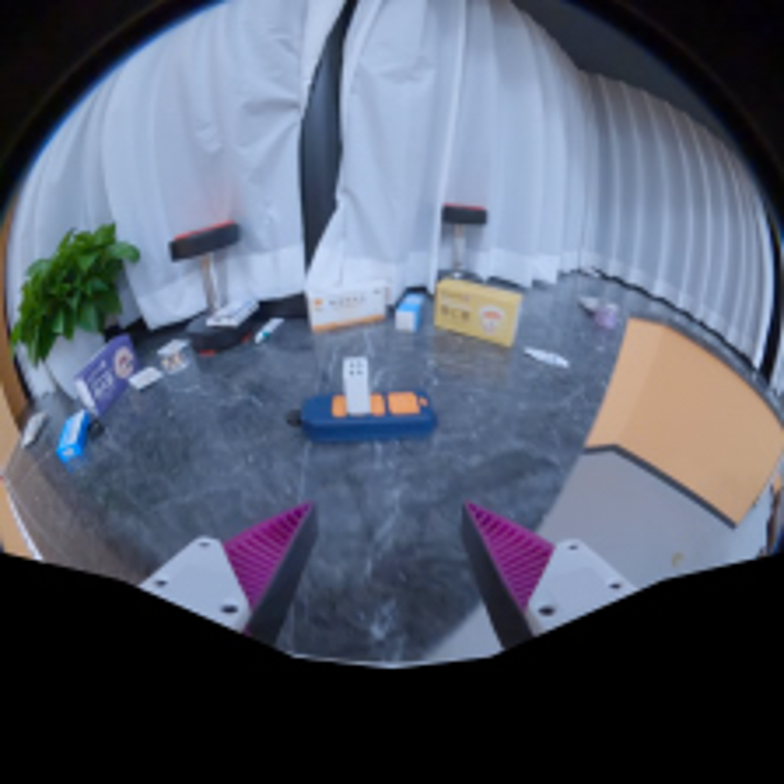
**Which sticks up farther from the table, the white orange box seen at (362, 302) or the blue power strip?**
The white orange box

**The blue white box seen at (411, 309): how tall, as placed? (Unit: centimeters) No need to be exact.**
4 cm

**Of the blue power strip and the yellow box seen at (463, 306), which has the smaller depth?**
The blue power strip

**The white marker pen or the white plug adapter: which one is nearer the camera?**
The white plug adapter

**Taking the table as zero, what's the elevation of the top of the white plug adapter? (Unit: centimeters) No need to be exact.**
9 cm

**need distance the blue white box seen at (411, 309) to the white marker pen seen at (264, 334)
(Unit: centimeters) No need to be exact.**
33 cm

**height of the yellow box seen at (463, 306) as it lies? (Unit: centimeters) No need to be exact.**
10 cm

